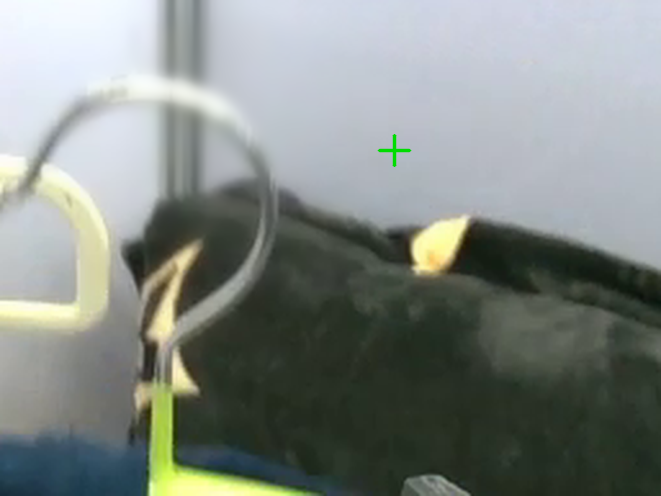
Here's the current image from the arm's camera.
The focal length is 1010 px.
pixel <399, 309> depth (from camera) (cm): 63
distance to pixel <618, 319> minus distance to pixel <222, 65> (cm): -23
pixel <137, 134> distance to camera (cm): 84
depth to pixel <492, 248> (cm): 66
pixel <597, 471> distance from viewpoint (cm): 54
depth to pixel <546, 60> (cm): 71
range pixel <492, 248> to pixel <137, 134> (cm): 33
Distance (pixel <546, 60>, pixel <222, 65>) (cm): 26
